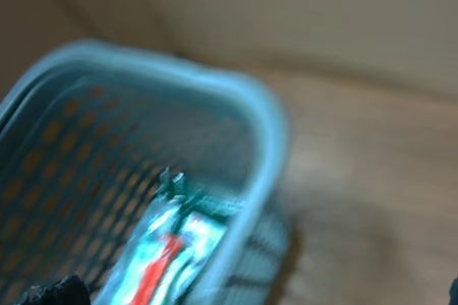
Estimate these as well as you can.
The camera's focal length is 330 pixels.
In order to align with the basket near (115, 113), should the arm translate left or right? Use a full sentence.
With respect to the fingers, the basket near (115, 113) is located on the left.
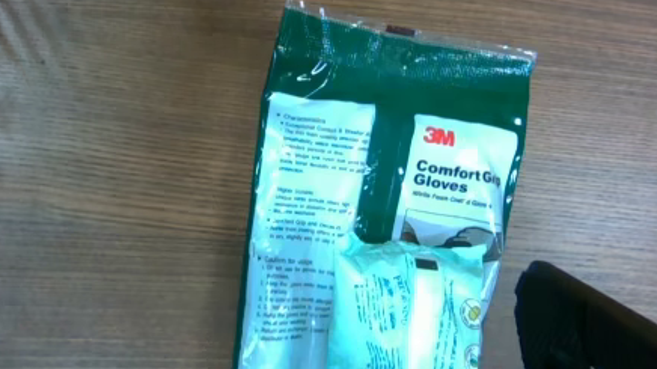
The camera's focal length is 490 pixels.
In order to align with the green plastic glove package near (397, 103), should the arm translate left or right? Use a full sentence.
With respect to the fingers, the green plastic glove package near (397, 103) is located on the right.
